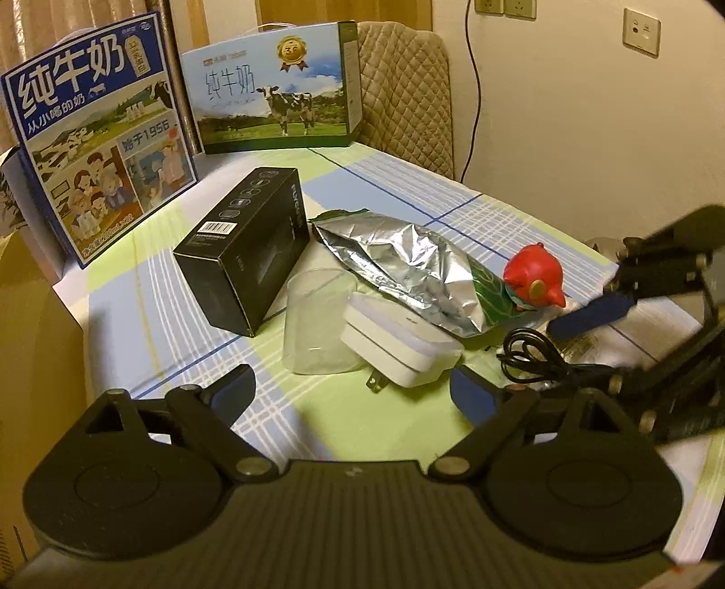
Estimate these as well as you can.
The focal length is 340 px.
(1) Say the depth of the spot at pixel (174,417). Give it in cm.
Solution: Its depth is about 7.8 centimeters.
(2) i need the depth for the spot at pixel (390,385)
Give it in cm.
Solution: The camera is 21.4 centimeters from the spot at pixel (390,385).
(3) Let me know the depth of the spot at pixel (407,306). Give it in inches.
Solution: 9.6 inches or so.
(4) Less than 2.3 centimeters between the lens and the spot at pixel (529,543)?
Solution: no
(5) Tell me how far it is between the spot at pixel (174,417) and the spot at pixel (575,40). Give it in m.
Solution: roughly 0.874 meters
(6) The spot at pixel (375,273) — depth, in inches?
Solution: The spot at pixel (375,273) sits about 10.5 inches away.
